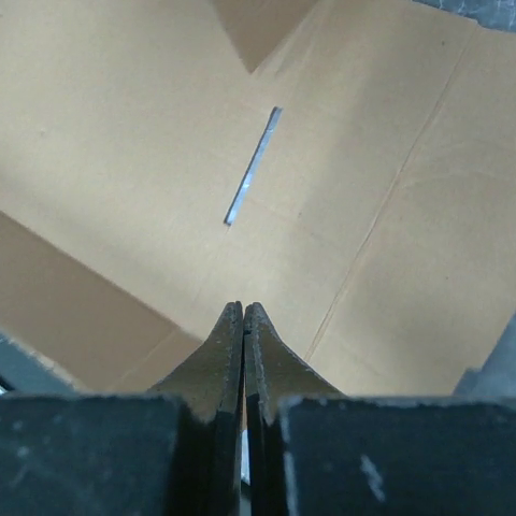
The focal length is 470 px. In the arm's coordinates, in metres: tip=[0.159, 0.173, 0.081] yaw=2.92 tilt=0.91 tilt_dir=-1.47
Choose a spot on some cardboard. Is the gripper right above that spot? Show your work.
Cardboard: at (88, 104)
Going straight down, the gripper lands at: (304, 289)
Gap right in the picture ~ -0.120 m
Gap up in the picture ~ 0.098 m
Picture right, in the arm's axes = (cos(yaw), sin(yaw)) = (cos(2.92), sin(2.92)) = (-0.976, 0.220)
Picture up, in the arm's axes = (-sin(yaw), cos(yaw)) = (-0.220, -0.976)
Move = gap right * picture right + gap up * picture up = -0.120 * (-0.976, 0.220) + 0.098 * (-0.220, -0.976) = (0.096, -0.122) m
Target = tip + move = (0.159, 0.173) + (0.096, -0.122) = (0.255, 0.051) m
Length of the move = sqrt(0.096**2 + (-0.122)**2) = 0.155 m
Lined up (within 0.02 m)? 0.155 >= 0.02, so no
